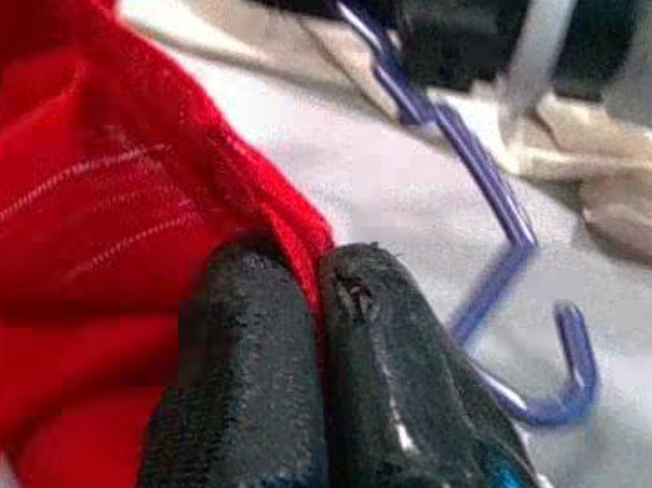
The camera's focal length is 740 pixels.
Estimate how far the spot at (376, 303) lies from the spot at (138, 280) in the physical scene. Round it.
0.05 meters.
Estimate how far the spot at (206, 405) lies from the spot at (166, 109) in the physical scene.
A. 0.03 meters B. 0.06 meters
B
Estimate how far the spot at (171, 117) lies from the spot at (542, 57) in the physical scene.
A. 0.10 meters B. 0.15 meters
B
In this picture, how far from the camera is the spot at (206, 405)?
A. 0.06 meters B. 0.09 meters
A
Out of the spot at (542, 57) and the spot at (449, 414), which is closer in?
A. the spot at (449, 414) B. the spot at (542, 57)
A
